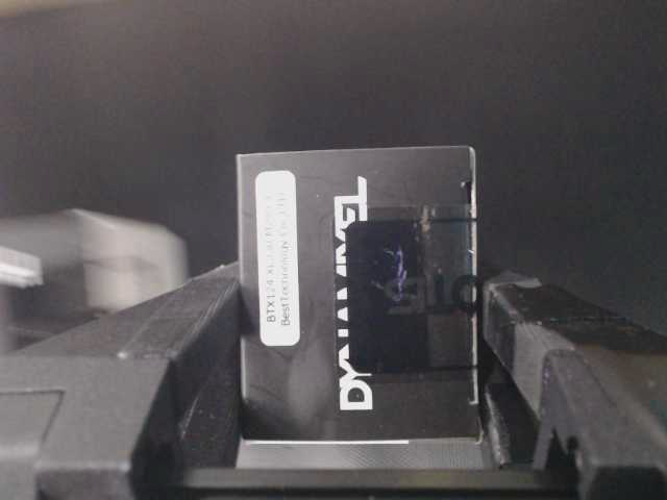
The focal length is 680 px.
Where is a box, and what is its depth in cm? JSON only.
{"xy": [357, 240], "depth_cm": 13.2}
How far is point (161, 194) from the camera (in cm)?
24.6
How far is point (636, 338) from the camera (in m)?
0.095
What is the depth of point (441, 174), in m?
0.130
